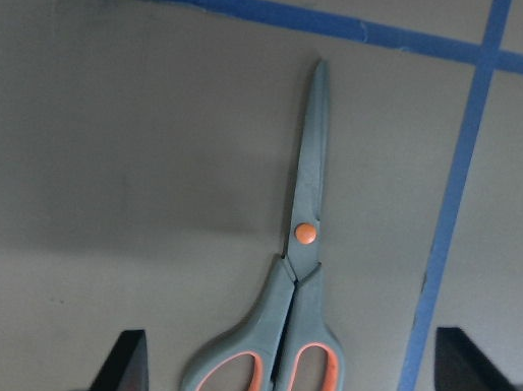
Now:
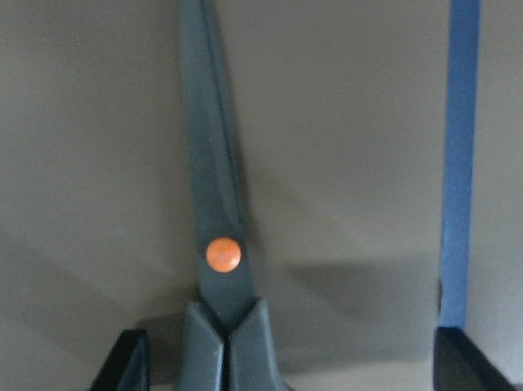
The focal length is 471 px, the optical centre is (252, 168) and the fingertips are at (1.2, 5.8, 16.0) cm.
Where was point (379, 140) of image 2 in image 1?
[408, 179]
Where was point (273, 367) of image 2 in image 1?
[320, 306]
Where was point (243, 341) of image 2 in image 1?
[306, 287]
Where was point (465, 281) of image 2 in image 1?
[441, 276]
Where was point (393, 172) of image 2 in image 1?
[412, 199]
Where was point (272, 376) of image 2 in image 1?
[319, 312]
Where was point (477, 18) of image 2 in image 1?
[479, 119]
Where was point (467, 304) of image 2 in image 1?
[440, 291]
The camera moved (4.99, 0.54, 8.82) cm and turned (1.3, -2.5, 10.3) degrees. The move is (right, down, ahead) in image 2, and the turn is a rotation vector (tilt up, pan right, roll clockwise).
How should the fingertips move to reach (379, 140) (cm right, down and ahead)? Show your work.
Match in image 1: (408, 179)
Lens distortion: small
Corrected for the turn = (408, 179) rotated by (-1.3, 2.5, -10.3) degrees = (431, 160)
Shift in x = 431 - 379 = 52 px
Pixels from centre = 431 - 252 = 179 px
Depth = (focal length * move right - pixels from centre * move ahead) / shift = (471 * 4.99 - 179 * 8.82) / 52 = (2350.29 - 1578.78) / 52 = 771.51 / 52 = 14.8 cm
Right of the camera = (x - centre x) * depth / focal length = (379 - 252) * 14.8 / 471 = 4.0 cm
Down from the camera = (y - centre y) * depth / focal length = (140 - 168) * 14.8 / 471 = -0.9 cm
Offset = (right, down, depth) - fingertips = (4.0, -0.9, 14.8) - (1.2, 5.8, 16.0) = (2.8, -6.7, -1.2) cm
Between the fingers? no
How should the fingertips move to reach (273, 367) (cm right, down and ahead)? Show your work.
Match in image 1: (320, 306)
Lens distortion: small
Corrected for the turn = (320, 306) rotated by (-1.3, 2.5, -10.3) degrees = (367, 302)
Shift in x = 367 - 273 = 94 px
Pixels from centre = 367 - 252 = 115 px
Depth = (focal length * move right - pixels from centre * move ahead) / shift = (471 * 4.99 - 115 * 8.82) / 94 = (2350.29 - 1014.3) / 94 = 1335.99 / 94 = 14.2 cm
Right of the camera = (x - centre x) * depth / focal length = (273 - 252) * 14.2 / 471 = 0.6 cm
Down from the camera = (y - centre y) * depth / focal length = (367 - 168) * 14.2 / 471 = 6.0 cm
Offset = (right, down, depth) - fingertips = (0.6, 6.0, 14.2) - (1.2, 5.8, 16.0) = (-0.6, 0.2, -1.8) cm
Between the fingers? yes
